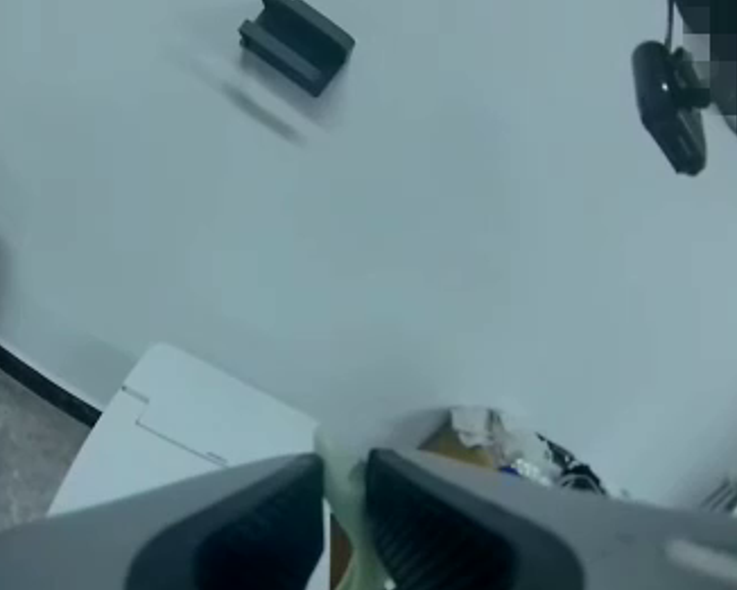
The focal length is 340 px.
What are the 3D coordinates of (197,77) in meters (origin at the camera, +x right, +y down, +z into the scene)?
(-0.301, -0.392, 0.500)

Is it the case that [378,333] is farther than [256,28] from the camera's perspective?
Yes

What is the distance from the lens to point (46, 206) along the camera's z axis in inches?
21.02

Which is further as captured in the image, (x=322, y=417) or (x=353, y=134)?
(x=322, y=417)

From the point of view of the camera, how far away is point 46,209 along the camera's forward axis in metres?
0.536

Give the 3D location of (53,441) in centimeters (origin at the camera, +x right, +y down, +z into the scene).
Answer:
(-83.7, 40.5, 65.5)

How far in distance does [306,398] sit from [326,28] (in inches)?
30.29

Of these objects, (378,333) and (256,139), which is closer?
(256,139)

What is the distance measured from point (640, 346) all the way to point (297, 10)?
1.202 meters

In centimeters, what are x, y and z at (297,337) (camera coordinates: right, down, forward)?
(-15.7, 9.6, 73.6)

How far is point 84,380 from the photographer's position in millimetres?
712

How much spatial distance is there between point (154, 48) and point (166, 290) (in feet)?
1.585

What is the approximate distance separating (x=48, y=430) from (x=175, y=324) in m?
0.537

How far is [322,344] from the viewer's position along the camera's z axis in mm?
750

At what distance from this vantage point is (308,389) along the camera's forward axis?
0.798m

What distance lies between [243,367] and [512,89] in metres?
0.825

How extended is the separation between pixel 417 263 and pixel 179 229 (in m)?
0.487

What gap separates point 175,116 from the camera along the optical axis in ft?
1.707

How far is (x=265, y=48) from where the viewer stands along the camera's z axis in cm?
43.6

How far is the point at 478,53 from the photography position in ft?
1.774

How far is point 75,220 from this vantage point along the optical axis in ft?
1.836

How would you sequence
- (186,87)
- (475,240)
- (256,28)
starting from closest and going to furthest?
(256,28), (186,87), (475,240)

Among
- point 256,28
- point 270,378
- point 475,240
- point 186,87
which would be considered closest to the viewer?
point 256,28
